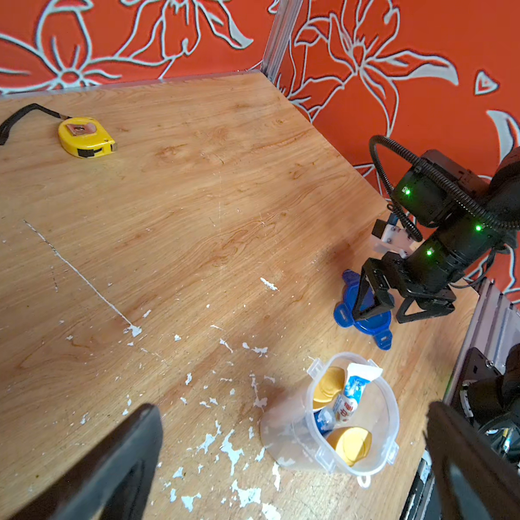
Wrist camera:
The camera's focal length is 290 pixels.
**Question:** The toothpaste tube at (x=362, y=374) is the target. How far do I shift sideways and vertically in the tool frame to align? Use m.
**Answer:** right: 0.057 metres / down: 0.107 metres

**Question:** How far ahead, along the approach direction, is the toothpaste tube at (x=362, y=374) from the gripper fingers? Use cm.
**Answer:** roughly 11.1 centimetres

